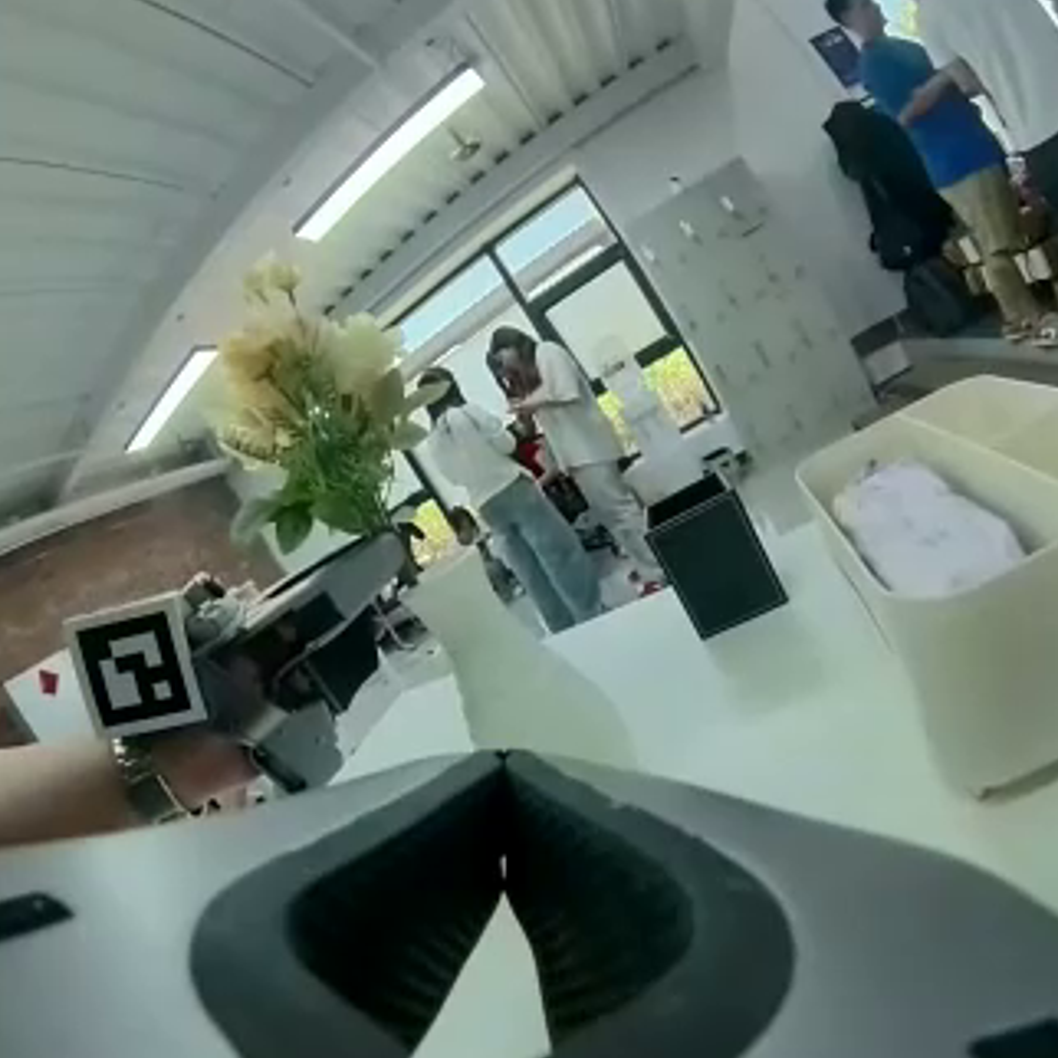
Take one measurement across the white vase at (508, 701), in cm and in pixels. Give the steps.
Actual span ≈ 7.6 cm
Opposite edges: (473, 735), (560, 654)
Span in pixels = √((560 - 473)² + (735 - 654)²) = 119 px
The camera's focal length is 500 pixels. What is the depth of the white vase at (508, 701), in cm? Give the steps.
Depth = focal length × actual span / span in pixels = 500 × 7.6 / 119 = 31.9 cm
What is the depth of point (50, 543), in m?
3.12
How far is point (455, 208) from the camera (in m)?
3.40
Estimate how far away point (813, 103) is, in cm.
238.4
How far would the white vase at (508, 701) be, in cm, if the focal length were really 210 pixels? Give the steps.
Depth = focal length × actual span / span in pixels = 210 × 7.6 / 119 = 13.4 cm
